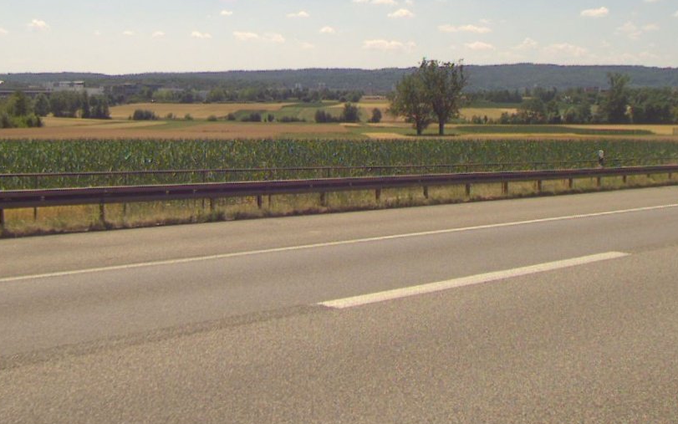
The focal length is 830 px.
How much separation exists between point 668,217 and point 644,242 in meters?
4.53

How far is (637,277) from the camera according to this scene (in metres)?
9.86

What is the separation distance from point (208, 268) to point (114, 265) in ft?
3.99

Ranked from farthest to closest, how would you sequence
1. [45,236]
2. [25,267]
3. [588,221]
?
[588,221]
[45,236]
[25,267]

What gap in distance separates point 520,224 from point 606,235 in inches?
73.8

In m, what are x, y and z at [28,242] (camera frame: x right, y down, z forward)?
(-4.70, 0.47, 12.14)

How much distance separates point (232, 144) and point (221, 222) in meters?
27.0

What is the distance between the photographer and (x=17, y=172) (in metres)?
26.2

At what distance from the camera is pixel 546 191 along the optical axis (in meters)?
26.0

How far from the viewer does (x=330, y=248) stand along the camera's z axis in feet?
39.1

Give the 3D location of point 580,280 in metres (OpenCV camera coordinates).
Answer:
(2.59, 0.69, 9.54)

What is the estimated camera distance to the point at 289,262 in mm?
10590

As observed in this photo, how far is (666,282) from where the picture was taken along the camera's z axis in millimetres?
9526

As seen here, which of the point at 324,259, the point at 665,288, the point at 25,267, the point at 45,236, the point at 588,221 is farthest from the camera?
the point at 588,221

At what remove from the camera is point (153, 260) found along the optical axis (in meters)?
10.5

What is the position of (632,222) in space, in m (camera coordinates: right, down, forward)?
(5.34, 0.16, 16.21)

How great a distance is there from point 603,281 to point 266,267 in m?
3.74

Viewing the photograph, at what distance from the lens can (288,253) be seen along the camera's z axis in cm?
1125

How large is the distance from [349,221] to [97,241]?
5319 millimetres

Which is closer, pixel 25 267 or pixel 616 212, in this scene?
pixel 25 267

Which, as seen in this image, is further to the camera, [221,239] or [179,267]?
[221,239]

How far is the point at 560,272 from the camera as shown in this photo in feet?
33.4

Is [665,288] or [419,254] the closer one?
[665,288]
